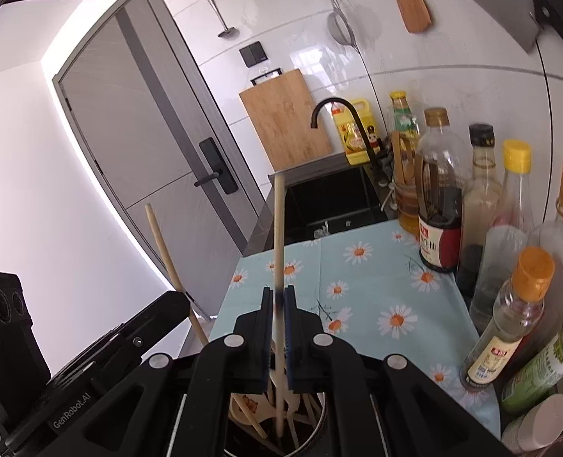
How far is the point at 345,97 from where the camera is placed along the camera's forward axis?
786mm

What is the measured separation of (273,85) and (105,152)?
1005 millimetres

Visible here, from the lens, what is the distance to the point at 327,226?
2.924 feet

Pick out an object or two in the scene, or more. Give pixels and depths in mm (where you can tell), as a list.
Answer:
- utensil pot [310, 441]
- daisy cloth [357, 273]: 423 mm
- slanted rod [172, 270]

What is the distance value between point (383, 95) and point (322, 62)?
0.841 feet

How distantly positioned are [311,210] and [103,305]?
1268 millimetres

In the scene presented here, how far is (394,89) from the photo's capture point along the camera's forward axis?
0.519m

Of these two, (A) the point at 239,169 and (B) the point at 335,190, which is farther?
(A) the point at 239,169

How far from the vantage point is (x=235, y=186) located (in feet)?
3.513

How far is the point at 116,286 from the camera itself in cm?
118.3

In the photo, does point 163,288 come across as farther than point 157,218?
Yes

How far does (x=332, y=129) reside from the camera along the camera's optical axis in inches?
33.81

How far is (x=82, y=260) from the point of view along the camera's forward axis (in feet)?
3.256

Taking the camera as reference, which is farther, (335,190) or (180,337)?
(180,337)

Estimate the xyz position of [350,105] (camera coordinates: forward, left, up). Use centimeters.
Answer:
(66.1, -21.9, 38.7)

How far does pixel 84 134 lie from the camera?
97.1 centimetres

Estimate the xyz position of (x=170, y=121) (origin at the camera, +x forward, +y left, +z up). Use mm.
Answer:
(934, 505, 494)

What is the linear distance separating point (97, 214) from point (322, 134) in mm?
1338
